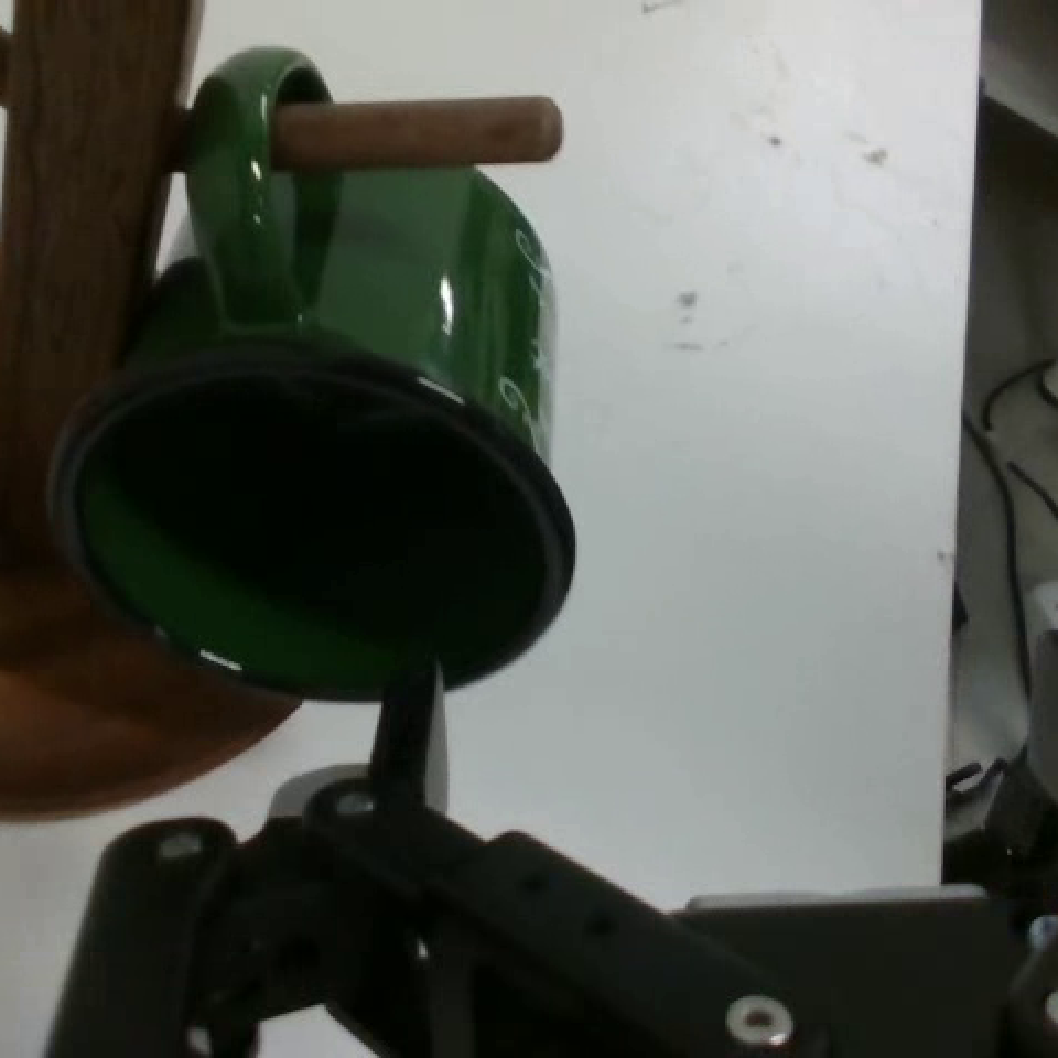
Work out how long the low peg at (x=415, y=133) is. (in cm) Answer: 4.5
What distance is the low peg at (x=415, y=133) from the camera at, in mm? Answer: 204
